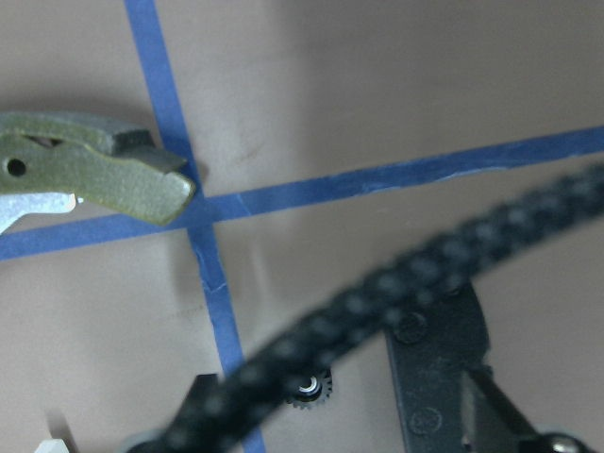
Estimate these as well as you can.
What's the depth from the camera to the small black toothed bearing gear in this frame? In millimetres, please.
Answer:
It's roughly 190 mm from the lens.
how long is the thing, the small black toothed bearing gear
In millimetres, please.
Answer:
Looks like 21 mm.
